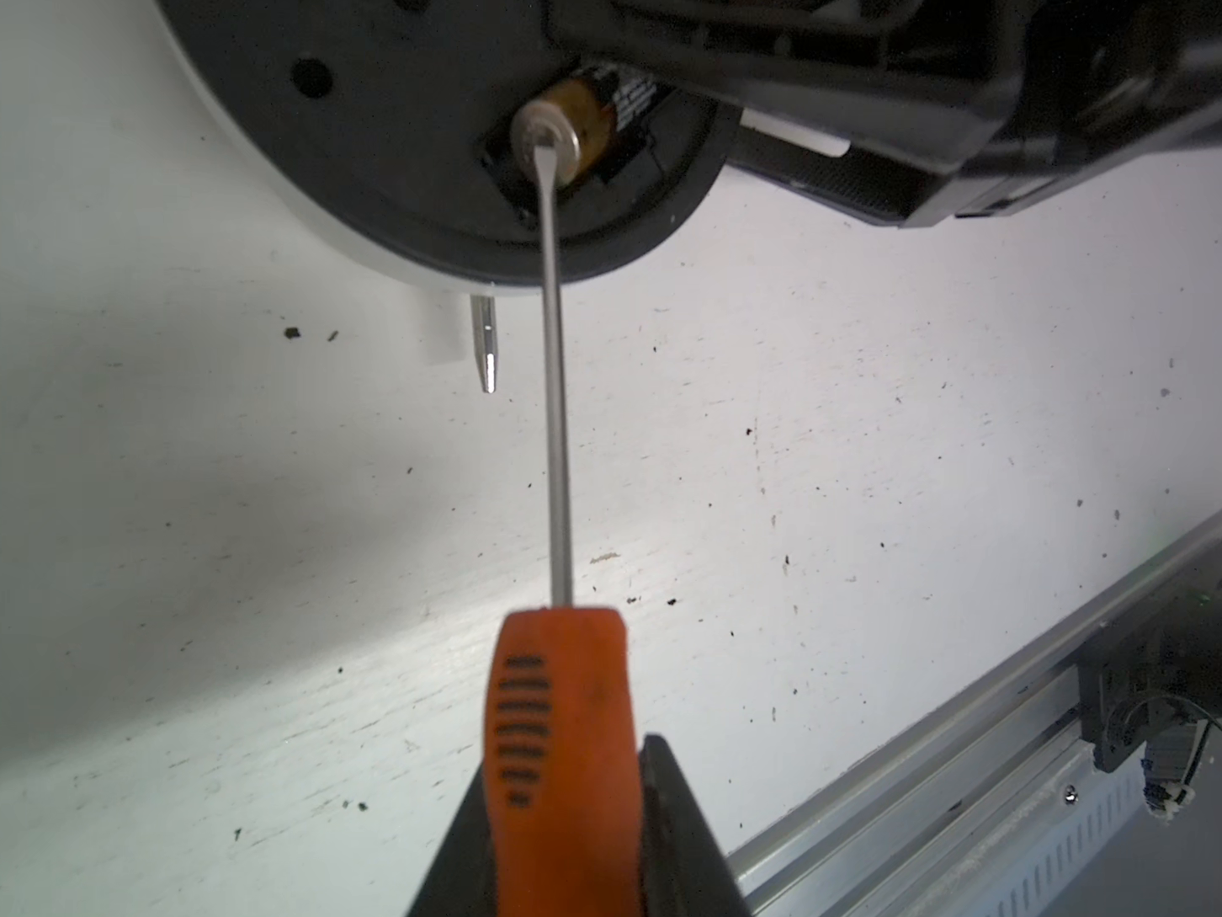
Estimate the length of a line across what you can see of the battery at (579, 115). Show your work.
Actual span ≈ 1.5 cm
Edges: (551, 86), (610, 148)
Span in the image = √((610 − 551)² + (148 − 86)²) = 86 px
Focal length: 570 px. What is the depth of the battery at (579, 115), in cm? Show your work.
Depth = focal length × actual span ÷ span in the image = 570 × 1.5 ÷ 86 = 9.9 cm
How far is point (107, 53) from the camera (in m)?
0.121
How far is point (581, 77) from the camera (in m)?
0.109
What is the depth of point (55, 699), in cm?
12.2
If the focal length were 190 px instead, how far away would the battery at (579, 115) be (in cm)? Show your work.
Depth = focal length × actual span ÷ span in the image = 190 × 1.5 ÷ 86 = 3.3 cm
